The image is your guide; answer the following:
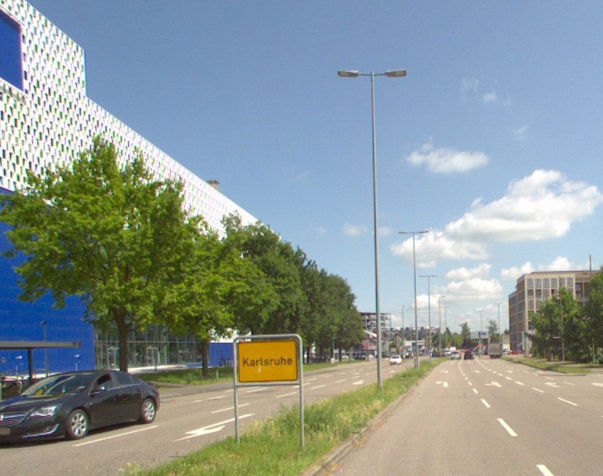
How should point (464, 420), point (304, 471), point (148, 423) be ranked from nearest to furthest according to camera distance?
point (304, 471) → point (464, 420) → point (148, 423)

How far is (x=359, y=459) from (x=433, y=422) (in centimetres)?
476

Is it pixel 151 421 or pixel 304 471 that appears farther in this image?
pixel 151 421

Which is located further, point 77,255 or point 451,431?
point 77,255

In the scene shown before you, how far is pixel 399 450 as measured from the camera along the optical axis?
8173mm

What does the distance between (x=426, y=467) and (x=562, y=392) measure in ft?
54.7

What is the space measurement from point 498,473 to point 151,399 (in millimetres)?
11322

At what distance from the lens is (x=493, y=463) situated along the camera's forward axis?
664 centimetres

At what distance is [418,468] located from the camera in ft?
21.4

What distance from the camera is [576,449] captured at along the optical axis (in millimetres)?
7405

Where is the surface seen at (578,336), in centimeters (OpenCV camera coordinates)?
(3176, 1036, 5731)

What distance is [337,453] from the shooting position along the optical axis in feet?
25.8

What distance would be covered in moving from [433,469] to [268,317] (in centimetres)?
4675

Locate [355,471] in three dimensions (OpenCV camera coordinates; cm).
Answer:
(66, 288, 663)

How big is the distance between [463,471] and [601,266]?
4886 centimetres

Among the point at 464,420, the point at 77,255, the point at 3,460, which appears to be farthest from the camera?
the point at 77,255

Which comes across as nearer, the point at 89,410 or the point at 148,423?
the point at 89,410

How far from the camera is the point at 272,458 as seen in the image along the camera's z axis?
20.5ft

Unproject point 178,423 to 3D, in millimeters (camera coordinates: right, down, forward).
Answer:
(-2879, 4413, 13722)

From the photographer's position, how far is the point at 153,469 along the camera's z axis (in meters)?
6.07

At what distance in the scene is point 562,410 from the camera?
13.5 m

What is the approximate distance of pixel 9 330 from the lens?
51.1 m

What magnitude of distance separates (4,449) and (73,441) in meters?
1.06
